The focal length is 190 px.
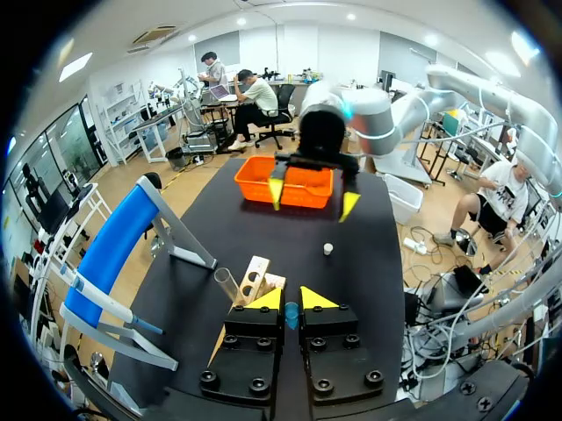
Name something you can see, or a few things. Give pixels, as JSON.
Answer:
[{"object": "pipette", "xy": [290, 314]}]

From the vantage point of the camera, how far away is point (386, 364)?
0.870ft

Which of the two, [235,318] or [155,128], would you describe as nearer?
[235,318]

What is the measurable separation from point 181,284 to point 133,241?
0.211m

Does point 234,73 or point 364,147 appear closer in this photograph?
point 364,147

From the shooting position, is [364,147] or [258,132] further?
[258,132]

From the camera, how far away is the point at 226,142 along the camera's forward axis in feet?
8.123

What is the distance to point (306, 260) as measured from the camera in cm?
45.5

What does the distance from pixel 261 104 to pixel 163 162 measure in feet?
6.080

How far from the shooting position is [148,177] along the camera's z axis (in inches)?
43.91

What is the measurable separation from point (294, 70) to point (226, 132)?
9.768ft

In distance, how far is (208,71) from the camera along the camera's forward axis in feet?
6.596

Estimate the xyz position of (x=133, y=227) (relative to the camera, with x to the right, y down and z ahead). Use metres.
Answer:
(-0.270, 0.014, 0.238)

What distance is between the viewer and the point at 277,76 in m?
3.712

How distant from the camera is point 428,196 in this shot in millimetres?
1798

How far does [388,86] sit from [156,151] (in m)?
5.530

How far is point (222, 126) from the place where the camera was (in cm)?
237.2

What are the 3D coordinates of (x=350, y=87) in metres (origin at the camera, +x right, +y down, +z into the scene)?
(1.155, -2.535, 2.761)
